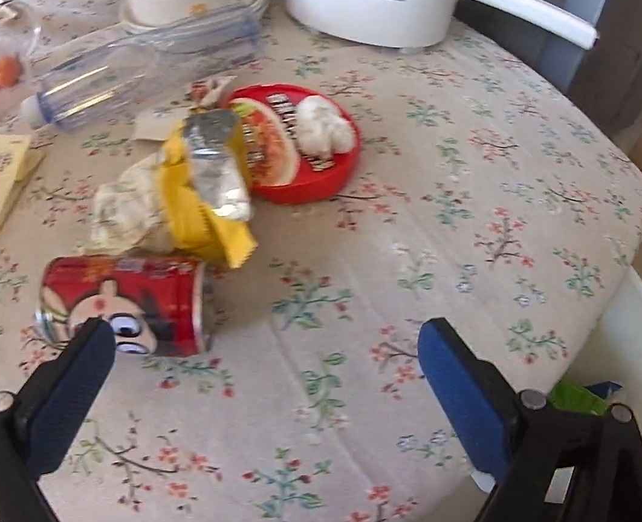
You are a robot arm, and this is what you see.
floral tablecloth pixel: x=463, y=213
white tissue in view: true
the red can z-depth: 15 centimetres
